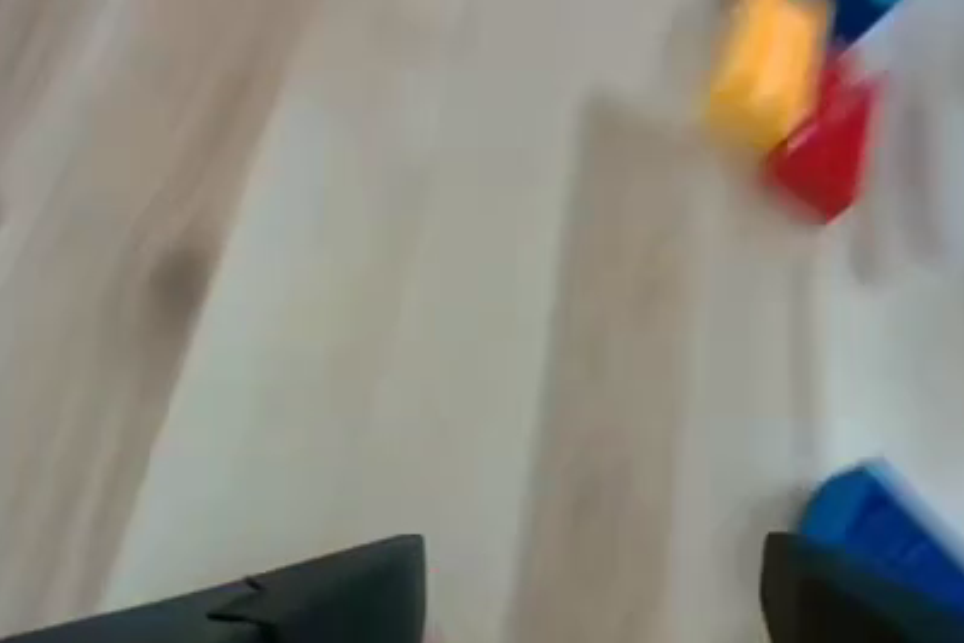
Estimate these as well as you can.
If this photo were rotated 180 degrees, which side would the yellow block seen at (762, 100) be on, right or left? Answer in JSON.

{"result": "left"}

Moving sideways at a steady speed, the red block seen at (815, 165) would exit the picture quickest by heading which way, right or left? Answer in JSON.

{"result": "right"}

Which sideways error, right or left from the camera's view, does the gripper have when the yellow block seen at (762, 100) is the reference? Answer in JSON.

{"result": "left"}

